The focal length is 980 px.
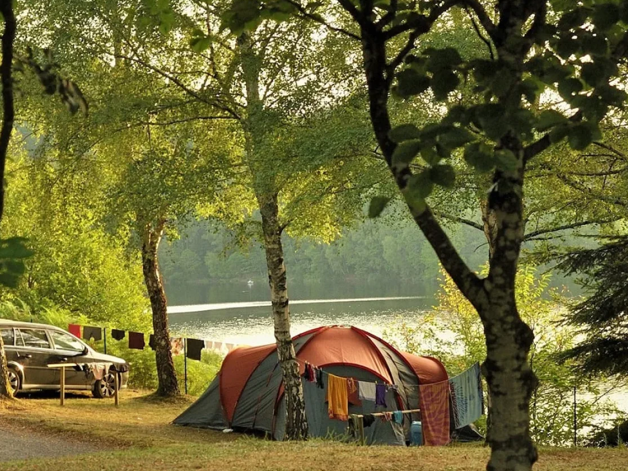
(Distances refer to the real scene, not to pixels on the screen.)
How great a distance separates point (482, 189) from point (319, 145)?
6.62 ft

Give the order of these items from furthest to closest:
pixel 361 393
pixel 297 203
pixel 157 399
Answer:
pixel 157 399 → pixel 361 393 → pixel 297 203

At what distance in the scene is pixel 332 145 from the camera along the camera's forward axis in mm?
11611

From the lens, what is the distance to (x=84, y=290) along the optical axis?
26.6 m

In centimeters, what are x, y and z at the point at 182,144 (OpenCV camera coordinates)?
(-197, -136, 1469)

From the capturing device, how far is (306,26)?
506 inches

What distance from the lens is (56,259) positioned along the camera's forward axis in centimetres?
2653

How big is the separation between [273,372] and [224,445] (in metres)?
3.65

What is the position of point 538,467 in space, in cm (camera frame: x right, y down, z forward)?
(244, 253, 1067)

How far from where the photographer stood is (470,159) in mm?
2766

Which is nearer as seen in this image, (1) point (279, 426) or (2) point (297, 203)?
(2) point (297, 203)

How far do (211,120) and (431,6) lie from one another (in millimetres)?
11127

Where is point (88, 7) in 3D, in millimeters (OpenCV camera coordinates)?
(-3063, -3100, 13387)

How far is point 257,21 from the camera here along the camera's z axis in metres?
4.11

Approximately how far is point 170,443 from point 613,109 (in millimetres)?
7457

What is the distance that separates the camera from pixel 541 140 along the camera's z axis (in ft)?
11.5

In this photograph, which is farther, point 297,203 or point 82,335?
point 82,335

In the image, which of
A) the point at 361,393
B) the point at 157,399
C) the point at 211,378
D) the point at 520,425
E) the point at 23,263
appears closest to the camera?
the point at 23,263

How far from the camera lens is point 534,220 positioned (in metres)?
14.6

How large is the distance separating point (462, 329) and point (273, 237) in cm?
933

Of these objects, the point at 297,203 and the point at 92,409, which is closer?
the point at 297,203

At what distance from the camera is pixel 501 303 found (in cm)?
346

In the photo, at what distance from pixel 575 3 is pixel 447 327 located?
62.3ft
